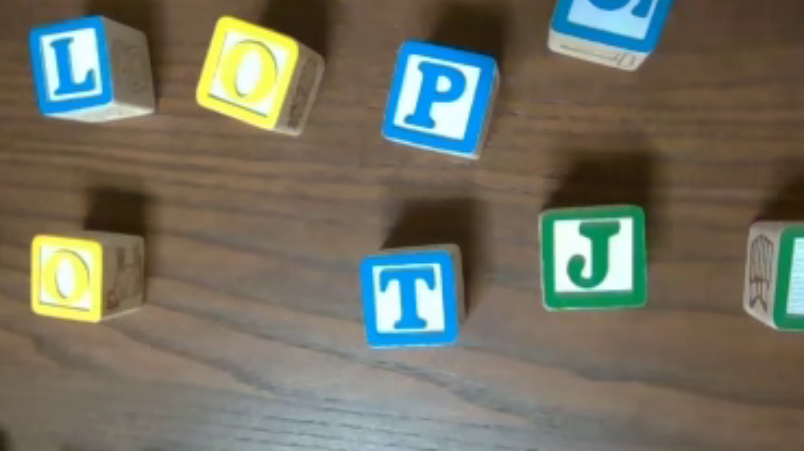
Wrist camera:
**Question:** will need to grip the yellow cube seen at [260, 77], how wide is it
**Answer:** 0.038 m

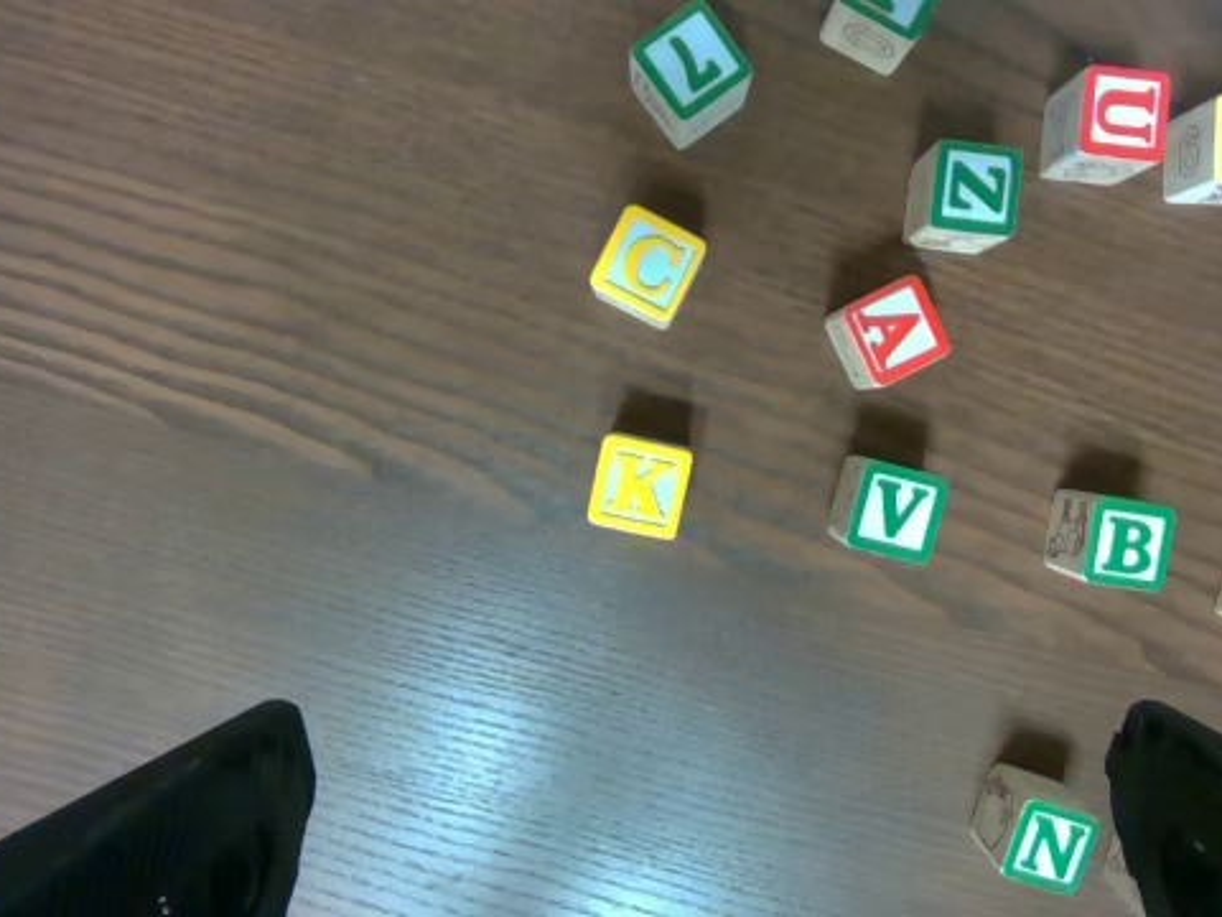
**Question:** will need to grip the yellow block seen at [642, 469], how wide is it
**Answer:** 0.029 m

